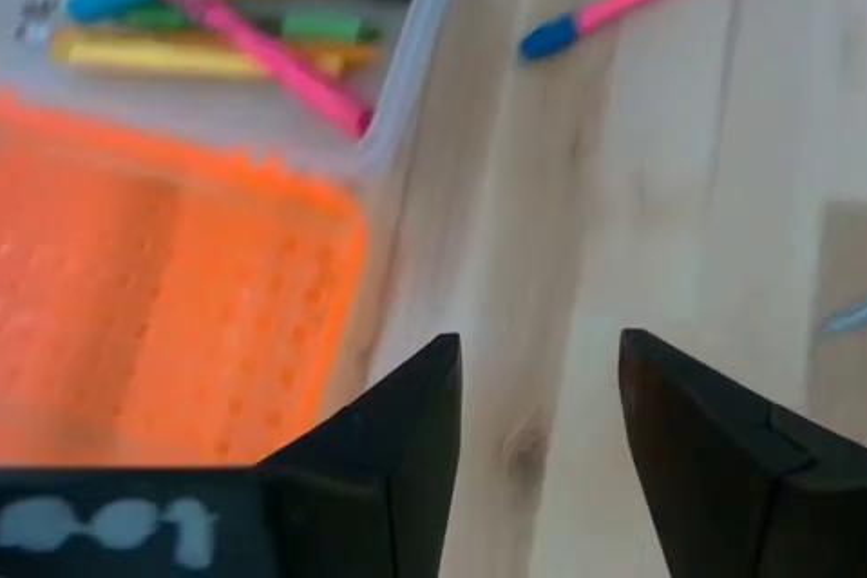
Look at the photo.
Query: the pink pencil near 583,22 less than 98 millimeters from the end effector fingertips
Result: no
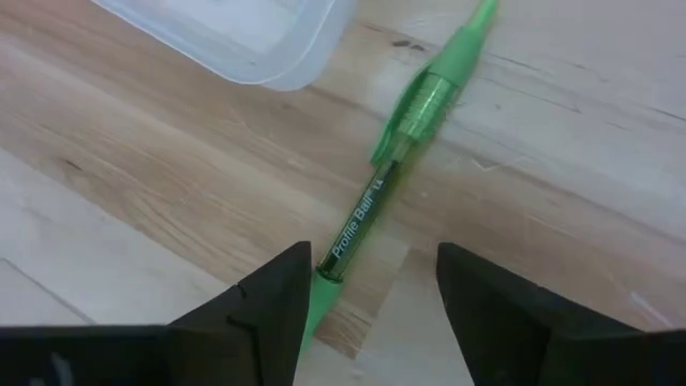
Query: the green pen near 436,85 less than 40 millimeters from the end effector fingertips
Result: no
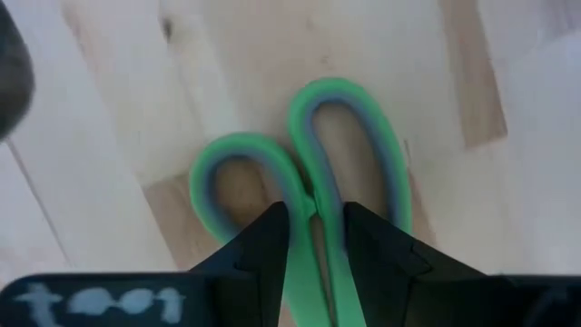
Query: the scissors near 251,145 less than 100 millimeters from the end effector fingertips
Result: yes
